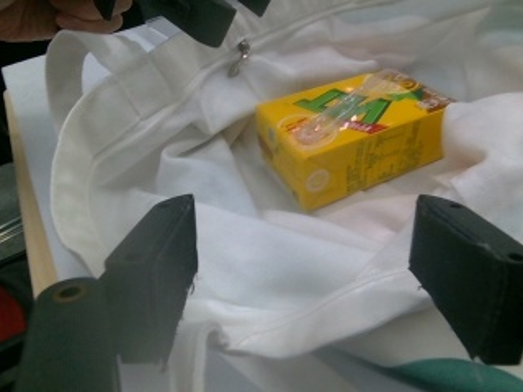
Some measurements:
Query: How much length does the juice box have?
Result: 10.5 centimeters
